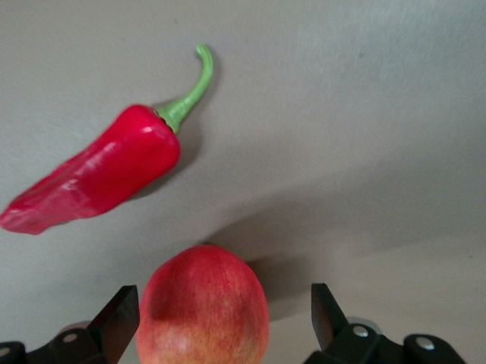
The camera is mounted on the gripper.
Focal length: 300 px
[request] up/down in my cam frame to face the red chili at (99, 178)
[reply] up
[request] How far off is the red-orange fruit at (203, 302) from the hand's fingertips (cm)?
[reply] about 2.3 cm
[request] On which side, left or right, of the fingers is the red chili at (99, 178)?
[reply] left
